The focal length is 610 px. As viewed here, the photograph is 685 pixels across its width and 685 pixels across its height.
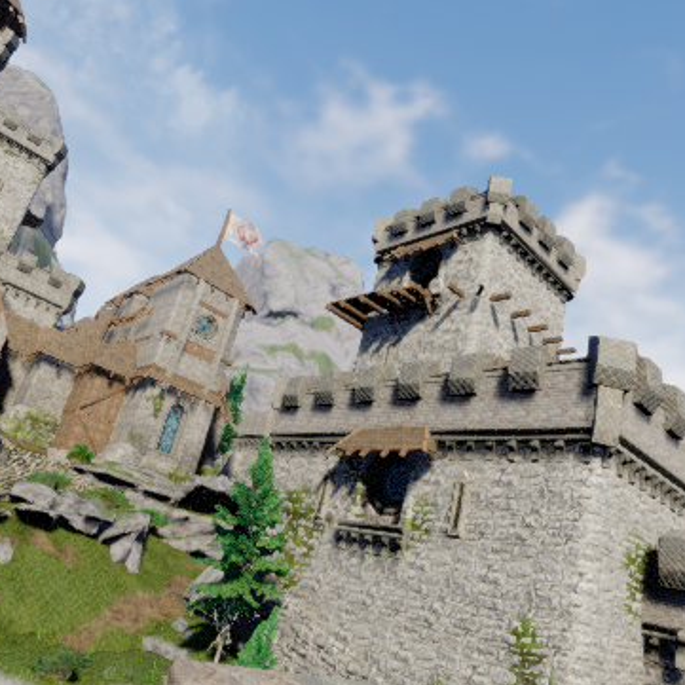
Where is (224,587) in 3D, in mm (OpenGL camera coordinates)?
(-5134, -10765, -26125)

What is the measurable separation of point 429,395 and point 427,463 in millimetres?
3164

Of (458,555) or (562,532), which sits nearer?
(562,532)

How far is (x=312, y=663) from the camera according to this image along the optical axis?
25913 millimetres

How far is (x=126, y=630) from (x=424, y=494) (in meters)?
16.2

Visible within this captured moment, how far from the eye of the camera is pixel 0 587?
88.8 feet

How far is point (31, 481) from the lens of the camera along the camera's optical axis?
32.3 meters

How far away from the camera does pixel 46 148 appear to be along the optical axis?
67.2m

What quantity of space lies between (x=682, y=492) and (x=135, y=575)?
1103 inches

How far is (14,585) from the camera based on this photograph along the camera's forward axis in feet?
90.5

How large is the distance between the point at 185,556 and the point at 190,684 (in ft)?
129

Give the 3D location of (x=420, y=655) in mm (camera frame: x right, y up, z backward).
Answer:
(3015, -12170, -23088)

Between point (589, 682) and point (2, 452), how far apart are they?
3417 cm

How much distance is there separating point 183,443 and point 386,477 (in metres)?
21.9

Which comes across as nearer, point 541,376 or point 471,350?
point 541,376

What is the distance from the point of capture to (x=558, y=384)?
2344cm

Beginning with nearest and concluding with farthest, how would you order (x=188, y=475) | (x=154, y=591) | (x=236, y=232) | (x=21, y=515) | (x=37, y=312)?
1. (x=21, y=515)
2. (x=154, y=591)
3. (x=188, y=475)
4. (x=236, y=232)
5. (x=37, y=312)

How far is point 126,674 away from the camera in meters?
23.5

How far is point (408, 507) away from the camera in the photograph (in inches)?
1039

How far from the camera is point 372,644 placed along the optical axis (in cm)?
2487

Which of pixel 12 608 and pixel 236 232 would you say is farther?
pixel 236 232

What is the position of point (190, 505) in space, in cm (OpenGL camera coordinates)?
(-1065, -1158, -4219)

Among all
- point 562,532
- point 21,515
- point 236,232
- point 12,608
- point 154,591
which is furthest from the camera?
point 236,232
